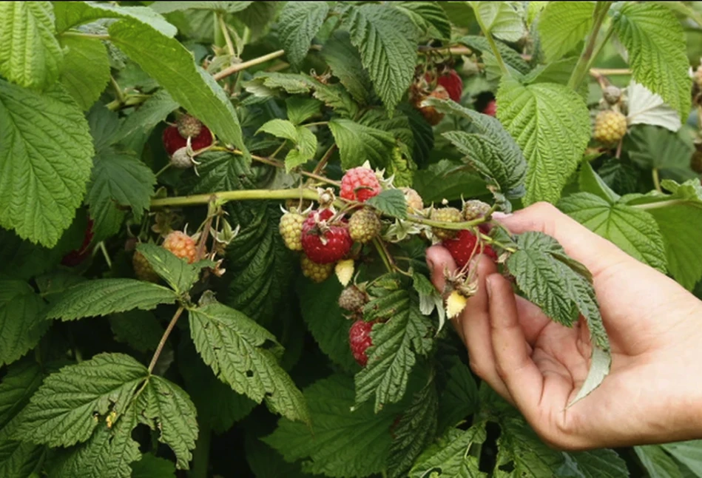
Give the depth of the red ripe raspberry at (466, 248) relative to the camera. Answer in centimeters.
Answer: About 51 centimeters.
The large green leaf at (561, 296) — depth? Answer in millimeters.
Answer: About 487 millimeters.
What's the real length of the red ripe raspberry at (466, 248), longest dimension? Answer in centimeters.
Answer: About 2 centimeters.
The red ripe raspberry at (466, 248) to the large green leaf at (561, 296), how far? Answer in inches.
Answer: About 2 inches.
